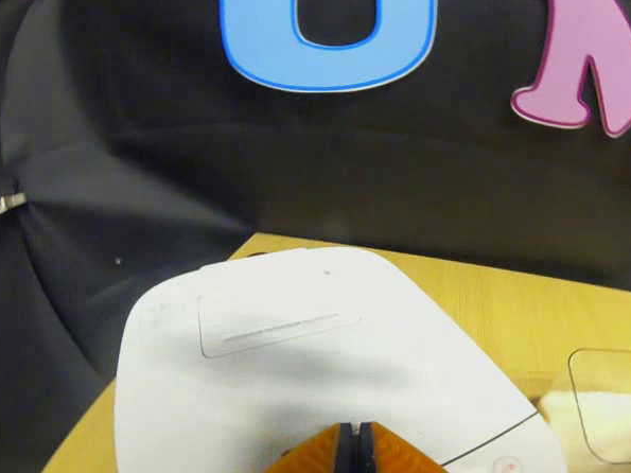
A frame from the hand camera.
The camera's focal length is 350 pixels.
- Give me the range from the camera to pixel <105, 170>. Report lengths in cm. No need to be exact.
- 63 cm.
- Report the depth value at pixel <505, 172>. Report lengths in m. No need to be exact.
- That's 0.47 m.
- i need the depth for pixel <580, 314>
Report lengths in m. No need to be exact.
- 0.49 m, roughly.
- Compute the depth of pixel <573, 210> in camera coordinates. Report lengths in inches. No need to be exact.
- Its depth is about 18 in.
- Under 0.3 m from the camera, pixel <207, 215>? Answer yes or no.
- No
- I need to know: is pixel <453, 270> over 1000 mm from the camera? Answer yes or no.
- No
